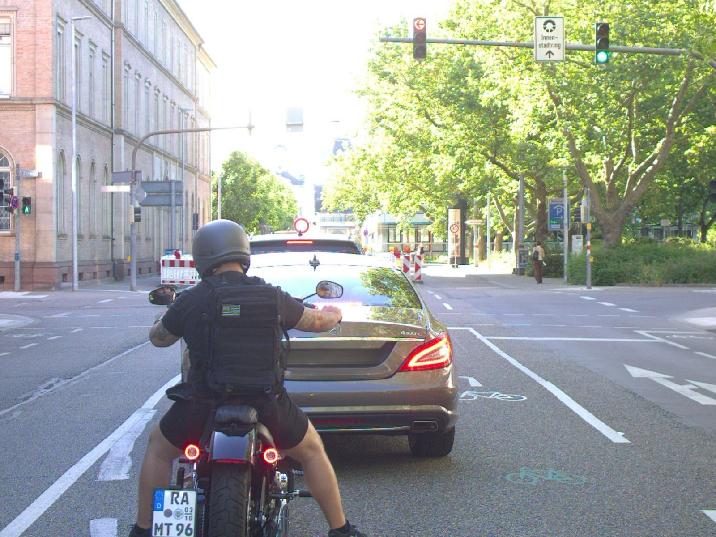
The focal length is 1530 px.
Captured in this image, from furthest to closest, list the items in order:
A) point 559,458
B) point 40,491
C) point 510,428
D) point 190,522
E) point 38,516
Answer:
point 510,428 → point 559,458 → point 40,491 → point 38,516 → point 190,522

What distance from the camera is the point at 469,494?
9370mm

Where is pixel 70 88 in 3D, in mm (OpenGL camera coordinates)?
(-9159, 5696, -48843)

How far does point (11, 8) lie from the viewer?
48.2 meters

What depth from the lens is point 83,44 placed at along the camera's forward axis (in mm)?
51173

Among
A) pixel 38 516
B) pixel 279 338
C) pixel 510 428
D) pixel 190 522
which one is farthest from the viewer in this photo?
pixel 510 428

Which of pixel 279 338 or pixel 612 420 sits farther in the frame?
pixel 612 420

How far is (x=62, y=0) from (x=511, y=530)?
42.4m

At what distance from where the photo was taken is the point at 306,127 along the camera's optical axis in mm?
51982

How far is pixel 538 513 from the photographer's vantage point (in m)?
8.69

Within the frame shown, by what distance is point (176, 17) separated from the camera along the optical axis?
245 ft

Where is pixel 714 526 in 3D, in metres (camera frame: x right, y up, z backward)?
(1.95, -1.40, -8.40)

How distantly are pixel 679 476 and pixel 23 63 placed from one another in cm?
4135

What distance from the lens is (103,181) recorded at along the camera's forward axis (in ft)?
181

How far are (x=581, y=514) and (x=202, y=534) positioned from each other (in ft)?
10.1

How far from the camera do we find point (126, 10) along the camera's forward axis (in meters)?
60.4

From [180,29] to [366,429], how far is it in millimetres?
68462

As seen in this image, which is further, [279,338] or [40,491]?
[40,491]

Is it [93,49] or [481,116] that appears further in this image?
[481,116]

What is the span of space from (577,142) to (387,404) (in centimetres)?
4753

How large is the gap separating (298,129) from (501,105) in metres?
19.4

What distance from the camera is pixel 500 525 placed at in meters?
8.33

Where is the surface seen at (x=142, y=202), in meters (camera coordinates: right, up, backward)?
(-8.91, 2.72, -63.42)
